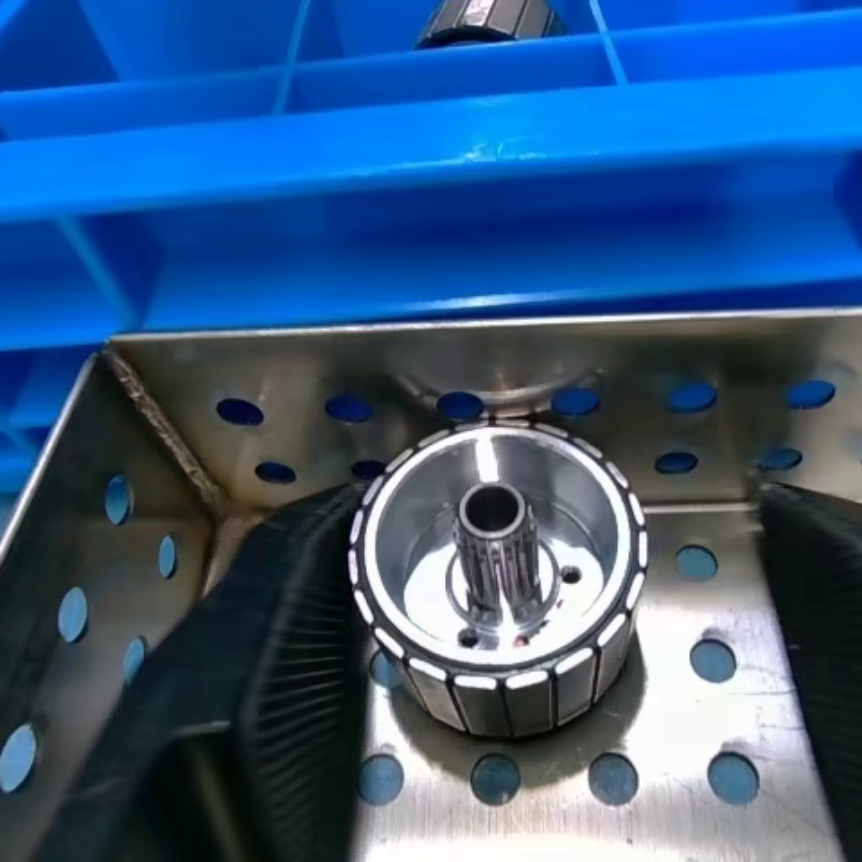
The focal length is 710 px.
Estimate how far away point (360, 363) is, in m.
0.09
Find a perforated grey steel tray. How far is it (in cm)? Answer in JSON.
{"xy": [214, 430], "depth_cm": 10.0}
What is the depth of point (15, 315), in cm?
8.7
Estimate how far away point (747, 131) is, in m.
0.07
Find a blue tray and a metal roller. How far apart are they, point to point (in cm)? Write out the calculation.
Blue tray: pixel (135, 162), depth: about 7.4 cm
Metal roller: pixel (498, 543), depth: about 7.9 cm
Gap across the image: about 5.6 cm
Depth gap = 7.9 - 7.4 = 0.5 cm
Straight-line distance = sqrt(gap across the image^2 + depth gap^2) = sqrt(5.6^2 + 0.5^2) = 5.6 cm
